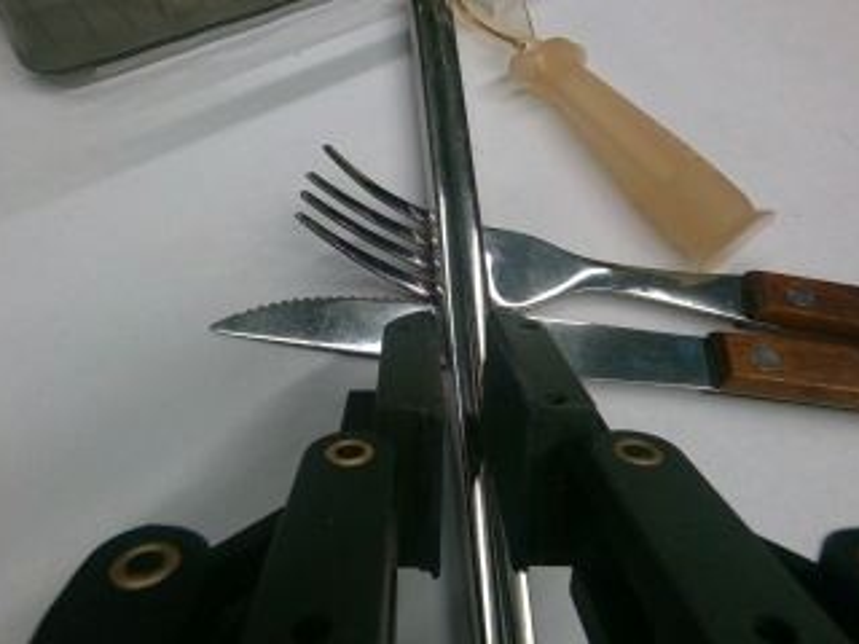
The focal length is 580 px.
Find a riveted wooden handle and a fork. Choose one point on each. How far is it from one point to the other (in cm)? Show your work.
Riveted wooden handle: pixel (793, 368), depth ≈ 12.3 cm
Fork: pixel (535, 275), depth ≈ 13.6 cm
Gap across the image ≈ 5.6 cm
Depth gap = 13.6 − 12.3 = 1.3 cm
Total distance = √(gap across the image² + depth gap²) = √(5.6² + 1.3²) = 5.7 cm
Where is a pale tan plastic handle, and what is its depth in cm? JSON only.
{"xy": [699, 207], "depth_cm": 13.7}
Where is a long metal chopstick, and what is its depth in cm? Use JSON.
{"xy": [500, 602], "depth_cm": 8.7}
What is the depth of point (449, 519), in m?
0.094
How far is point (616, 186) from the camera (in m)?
0.157
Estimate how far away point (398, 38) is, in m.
0.177
